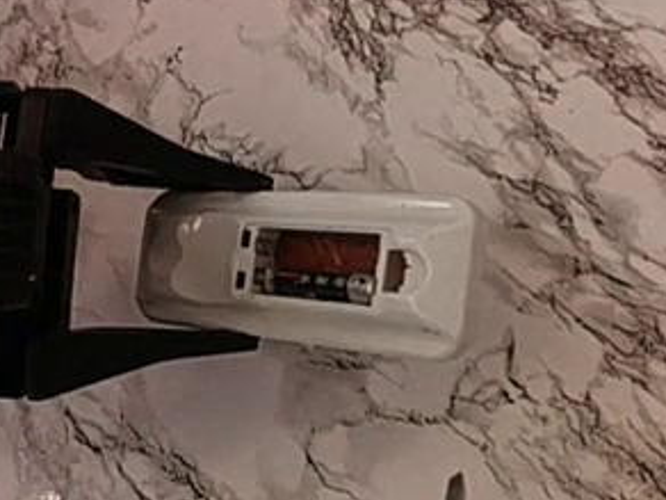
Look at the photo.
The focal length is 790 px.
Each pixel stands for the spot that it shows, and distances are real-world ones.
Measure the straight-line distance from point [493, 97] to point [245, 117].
13.3 centimetres

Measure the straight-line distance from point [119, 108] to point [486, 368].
26.4 centimetres

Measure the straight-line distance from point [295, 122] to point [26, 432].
20.8 centimetres

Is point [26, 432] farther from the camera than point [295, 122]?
no

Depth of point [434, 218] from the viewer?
Estimated at 22.6 centimetres.

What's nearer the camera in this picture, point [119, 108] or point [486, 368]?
It's point [486, 368].

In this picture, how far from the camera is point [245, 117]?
Around 42.5 centimetres.

